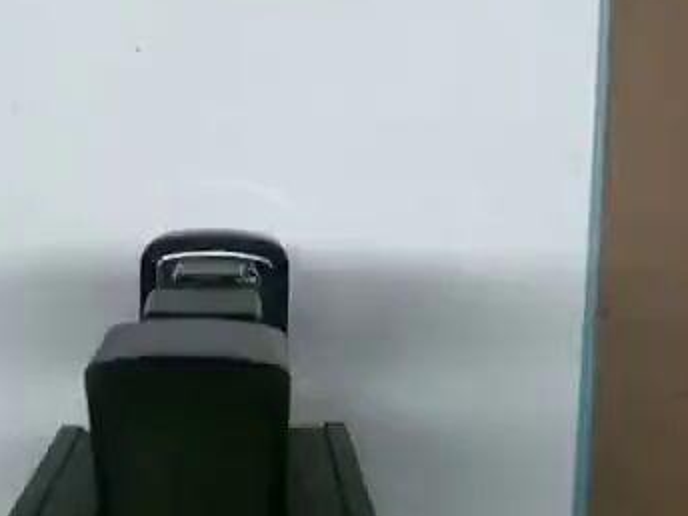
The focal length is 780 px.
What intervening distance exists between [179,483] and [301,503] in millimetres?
19

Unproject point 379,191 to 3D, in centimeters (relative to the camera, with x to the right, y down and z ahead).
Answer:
(1.0, -2.1, 23.7)

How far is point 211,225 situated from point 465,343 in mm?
85

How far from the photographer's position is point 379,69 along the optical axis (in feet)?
0.77

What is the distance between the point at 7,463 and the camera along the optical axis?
0.23 m

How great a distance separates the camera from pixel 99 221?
229 millimetres

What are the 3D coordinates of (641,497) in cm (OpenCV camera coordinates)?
(9.0, 7.3, 25.2)

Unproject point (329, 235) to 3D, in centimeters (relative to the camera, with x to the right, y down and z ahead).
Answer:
(-0.5, -0.7, 23.7)

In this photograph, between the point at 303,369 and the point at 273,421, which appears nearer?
the point at 273,421

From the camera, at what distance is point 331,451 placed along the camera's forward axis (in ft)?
0.45

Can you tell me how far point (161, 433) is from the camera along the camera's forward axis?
0.11 metres

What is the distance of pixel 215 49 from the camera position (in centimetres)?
23.0

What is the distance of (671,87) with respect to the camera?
247 mm

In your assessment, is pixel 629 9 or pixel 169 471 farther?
pixel 629 9

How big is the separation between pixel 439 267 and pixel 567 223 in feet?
0.14

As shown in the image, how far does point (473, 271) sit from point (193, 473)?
0.466ft

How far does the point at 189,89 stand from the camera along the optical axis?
230 millimetres

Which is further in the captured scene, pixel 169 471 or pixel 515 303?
pixel 515 303

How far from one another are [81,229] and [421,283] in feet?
0.34

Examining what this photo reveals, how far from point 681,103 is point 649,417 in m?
0.10

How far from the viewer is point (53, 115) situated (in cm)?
22.6
